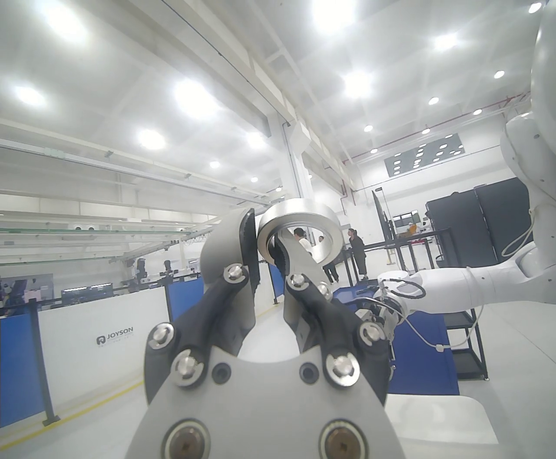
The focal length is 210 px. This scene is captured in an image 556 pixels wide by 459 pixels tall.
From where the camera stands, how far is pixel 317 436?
0.149 feet

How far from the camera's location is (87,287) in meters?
3.681

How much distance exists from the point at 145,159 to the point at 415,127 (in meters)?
7.654

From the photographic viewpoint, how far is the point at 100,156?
342.4 centimetres

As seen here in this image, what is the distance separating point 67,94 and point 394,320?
194.33 inches

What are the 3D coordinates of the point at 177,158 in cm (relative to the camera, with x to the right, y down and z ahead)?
(-200.2, -156.7, 451.3)

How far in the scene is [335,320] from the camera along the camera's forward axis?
0.075 m

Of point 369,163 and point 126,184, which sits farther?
point 369,163

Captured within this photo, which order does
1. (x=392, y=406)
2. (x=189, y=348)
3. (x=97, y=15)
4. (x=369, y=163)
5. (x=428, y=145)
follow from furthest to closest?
(x=369, y=163) → (x=428, y=145) → (x=97, y=15) → (x=392, y=406) → (x=189, y=348)

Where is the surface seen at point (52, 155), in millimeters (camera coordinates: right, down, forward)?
(-3033, -1042, 2696)

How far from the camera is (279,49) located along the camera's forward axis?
4145mm

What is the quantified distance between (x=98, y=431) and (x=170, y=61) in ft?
16.476

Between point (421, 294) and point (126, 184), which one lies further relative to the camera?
point (126, 184)

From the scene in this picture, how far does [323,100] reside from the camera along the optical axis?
5.396 metres

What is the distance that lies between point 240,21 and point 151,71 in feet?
6.222

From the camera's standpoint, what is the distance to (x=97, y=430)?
5.290ft

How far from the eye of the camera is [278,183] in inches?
254.72

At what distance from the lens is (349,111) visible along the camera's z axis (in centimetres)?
578.4

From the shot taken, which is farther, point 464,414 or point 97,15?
point 97,15

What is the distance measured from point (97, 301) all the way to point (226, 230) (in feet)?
10.624

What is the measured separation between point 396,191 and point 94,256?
27.232 feet

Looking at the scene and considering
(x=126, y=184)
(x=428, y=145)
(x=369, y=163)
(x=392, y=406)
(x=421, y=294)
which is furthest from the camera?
(x=369, y=163)

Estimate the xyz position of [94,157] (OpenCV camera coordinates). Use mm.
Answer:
(-2961, -1224, 3373)
